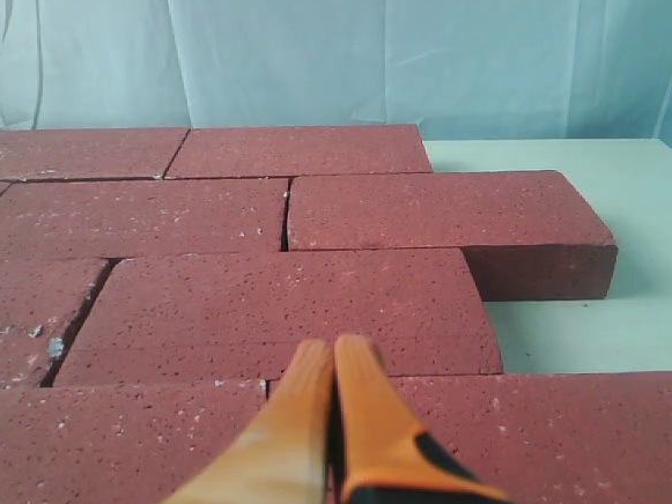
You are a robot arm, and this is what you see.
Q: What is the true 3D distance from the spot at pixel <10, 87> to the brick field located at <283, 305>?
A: It comes to 21.5 inches.
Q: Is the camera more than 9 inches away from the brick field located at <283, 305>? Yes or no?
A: Yes
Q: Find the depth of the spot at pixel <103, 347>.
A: Its depth is about 12.8 inches.
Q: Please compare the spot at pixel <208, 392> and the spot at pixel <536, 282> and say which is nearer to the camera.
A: The spot at pixel <208, 392>, by the look of it.
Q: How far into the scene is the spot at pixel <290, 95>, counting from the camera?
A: 26.9 inches from the camera.
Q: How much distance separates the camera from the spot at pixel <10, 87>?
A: It's roughly 27.2 inches from the lens.
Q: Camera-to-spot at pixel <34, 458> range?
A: It's roughly 10.5 inches from the lens.
